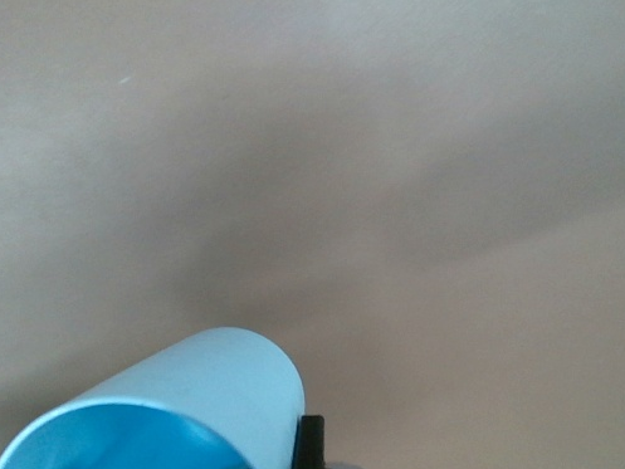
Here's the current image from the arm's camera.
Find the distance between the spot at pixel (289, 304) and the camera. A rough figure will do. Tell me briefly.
33 cm.
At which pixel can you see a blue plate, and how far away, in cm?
I can't tell, because I don't see any blue plate.
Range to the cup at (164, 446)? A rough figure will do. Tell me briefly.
Roughly 18 cm.
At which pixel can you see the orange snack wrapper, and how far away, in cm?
I don't see an orange snack wrapper.
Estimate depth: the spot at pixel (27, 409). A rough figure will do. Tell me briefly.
Roughly 38 cm from the viewpoint.
